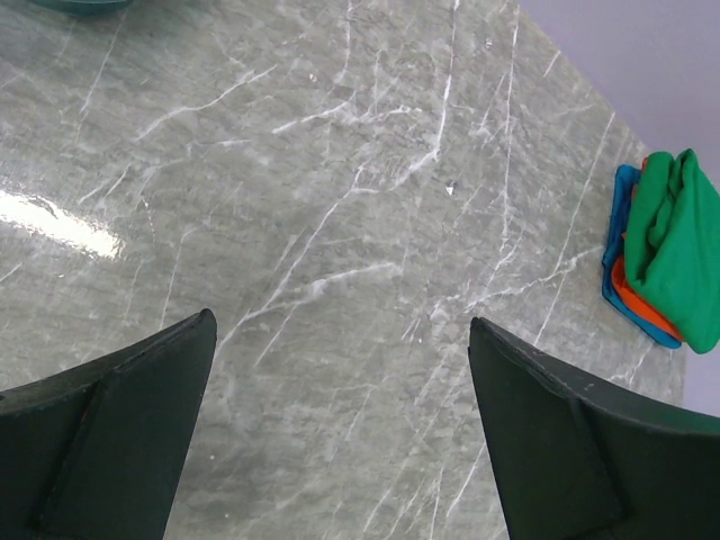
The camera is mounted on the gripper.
how far away is the blue t-shirt from the camera in this shot
Report lengths in meters. Round it. Don't guess: give missing if it isn't shown.
0.62 meters

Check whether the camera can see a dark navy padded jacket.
Nope

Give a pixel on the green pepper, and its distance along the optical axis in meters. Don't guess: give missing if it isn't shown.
missing

Can you tell if the spot at (360, 494) is closer to the camera than the orange t-shirt? Don't guess: give missing if it isn't shown.
Yep

